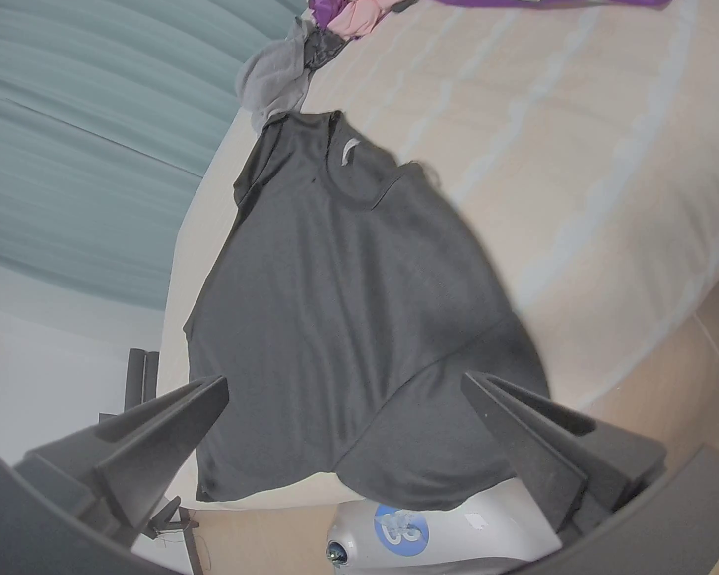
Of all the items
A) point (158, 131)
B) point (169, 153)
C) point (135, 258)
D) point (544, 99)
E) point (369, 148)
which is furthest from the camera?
point (135, 258)

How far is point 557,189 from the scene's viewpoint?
119 millimetres

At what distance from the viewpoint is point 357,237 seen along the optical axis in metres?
0.226

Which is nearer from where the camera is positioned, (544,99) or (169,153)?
(544,99)

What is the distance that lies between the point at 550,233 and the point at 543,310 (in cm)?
4.1

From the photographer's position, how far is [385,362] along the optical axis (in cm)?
17.9

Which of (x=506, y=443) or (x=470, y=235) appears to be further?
(x=470, y=235)

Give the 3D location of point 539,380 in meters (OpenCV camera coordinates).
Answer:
(0.088, 0.047, 0.112)

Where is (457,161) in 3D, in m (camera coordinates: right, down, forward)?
(0.073, -0.089, 0.168)

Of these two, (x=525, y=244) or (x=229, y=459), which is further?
(x=229, y=459)

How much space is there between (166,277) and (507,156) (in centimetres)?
260.2

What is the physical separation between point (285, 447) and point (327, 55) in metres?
0.612

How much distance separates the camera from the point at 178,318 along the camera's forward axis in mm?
738

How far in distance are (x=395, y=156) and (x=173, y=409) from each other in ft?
0.767

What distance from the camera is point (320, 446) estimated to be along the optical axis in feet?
0.669

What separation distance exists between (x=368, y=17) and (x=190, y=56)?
4.495 ft

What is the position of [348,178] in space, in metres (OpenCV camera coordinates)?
(-0.011, -0.113, 0.253)

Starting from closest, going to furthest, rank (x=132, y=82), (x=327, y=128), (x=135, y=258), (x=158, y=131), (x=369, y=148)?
1. (x=369, y=148)
2. (x=327, y=128)
3. (x=132, y=82)
4. (x=158, y=131)
5. (x=135, y=258)

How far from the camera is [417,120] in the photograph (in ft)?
0.662

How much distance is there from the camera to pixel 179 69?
2.943 feet

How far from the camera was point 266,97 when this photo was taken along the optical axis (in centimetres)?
36.7

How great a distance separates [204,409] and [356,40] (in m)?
0.525

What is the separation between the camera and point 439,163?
0.590 feet
